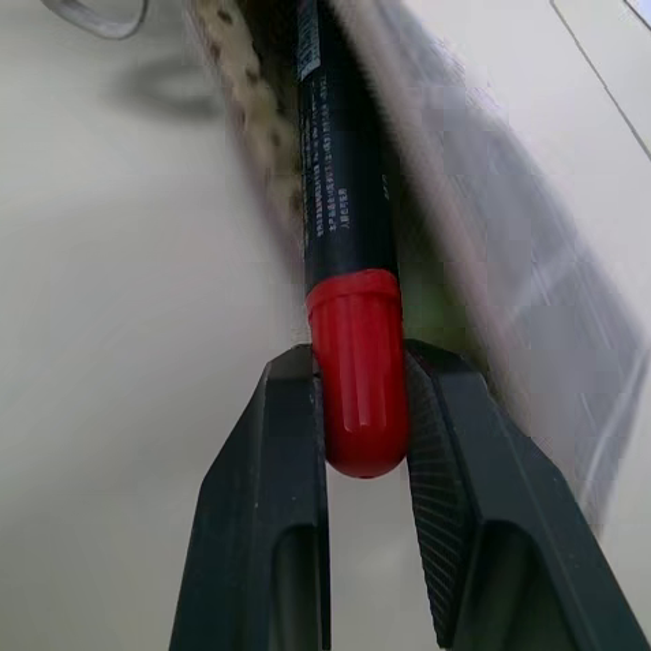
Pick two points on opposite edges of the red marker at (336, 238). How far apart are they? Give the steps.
Physical size ≈ 1.6 cm
Opposite edges: (306, 241), (392, 233)
Size in the image = sqrt((392 - 306)^2 + (241 - 233)^2) = 86 px
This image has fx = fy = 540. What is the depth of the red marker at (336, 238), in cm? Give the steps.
Depth = focal length * physical size / size in the image = 540 * 1.6 / 86 = 10.0 cm
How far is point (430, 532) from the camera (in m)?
0.072
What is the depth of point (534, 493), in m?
0.061
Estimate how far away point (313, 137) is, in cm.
10.7
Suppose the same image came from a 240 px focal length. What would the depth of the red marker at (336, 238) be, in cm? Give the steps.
Depth = focal length * physical size / size in the image = 240 * 1.6 / 86 = 4.5 cm
